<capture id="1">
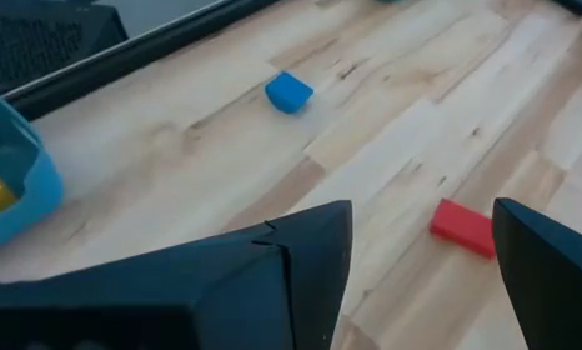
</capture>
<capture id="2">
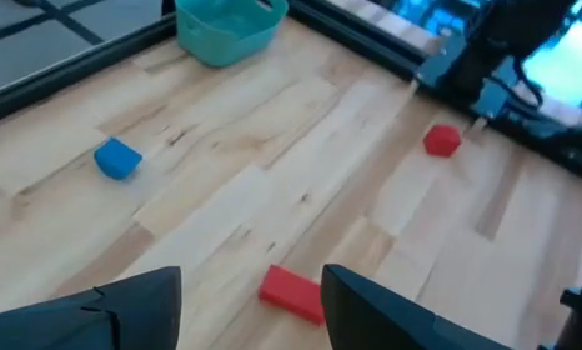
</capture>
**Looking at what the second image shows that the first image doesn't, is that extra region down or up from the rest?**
up

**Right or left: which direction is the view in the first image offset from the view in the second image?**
left

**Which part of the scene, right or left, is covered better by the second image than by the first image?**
right

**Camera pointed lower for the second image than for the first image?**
no

